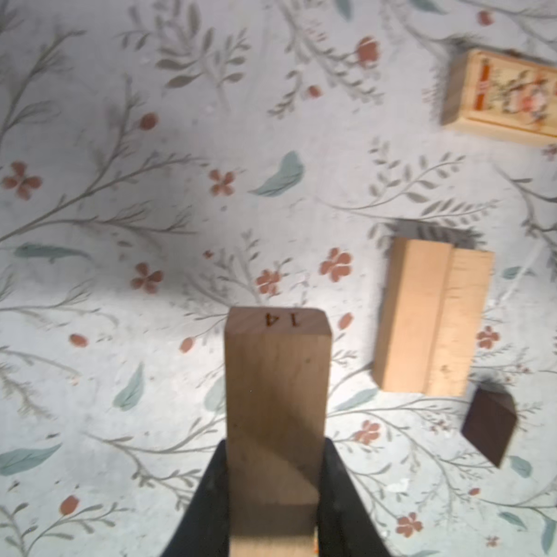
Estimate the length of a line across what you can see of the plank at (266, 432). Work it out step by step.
Actual span ≈ 2.4 cm
Edges: (227, 432), (323, 432)
Apparent span = 323 - 227 = 96 px
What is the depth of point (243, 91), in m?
0.14
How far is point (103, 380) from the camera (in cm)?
15.3
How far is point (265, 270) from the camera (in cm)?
15.6
